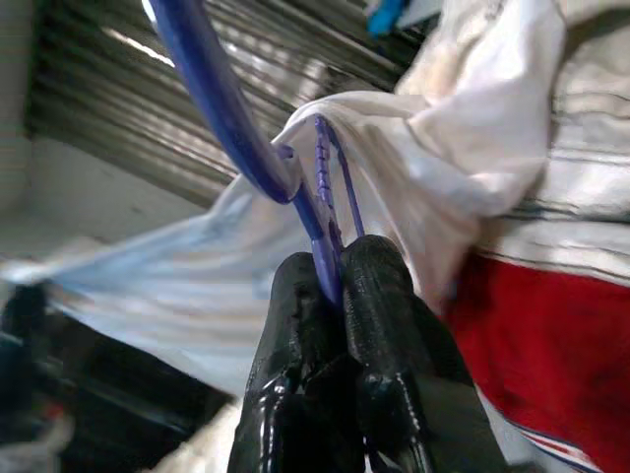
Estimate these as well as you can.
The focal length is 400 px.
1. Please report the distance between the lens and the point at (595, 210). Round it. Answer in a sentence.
The camera is 8 inches from the point at (595, 210).
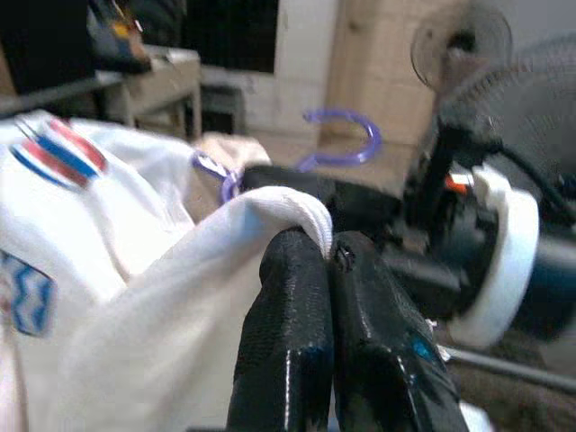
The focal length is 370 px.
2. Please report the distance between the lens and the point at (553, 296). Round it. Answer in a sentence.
The camera is 5 inches from the point at (553, 296).
